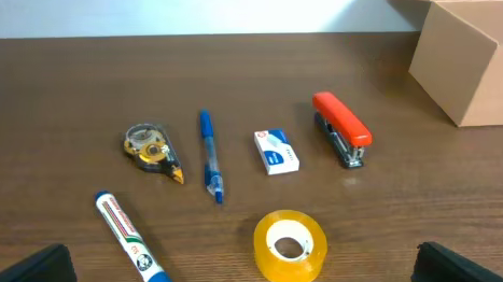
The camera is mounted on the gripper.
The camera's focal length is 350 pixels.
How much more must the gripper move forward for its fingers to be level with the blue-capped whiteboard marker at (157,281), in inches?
4.0in
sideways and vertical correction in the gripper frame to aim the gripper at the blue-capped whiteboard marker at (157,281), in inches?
Left 2.4in and down 4.8in
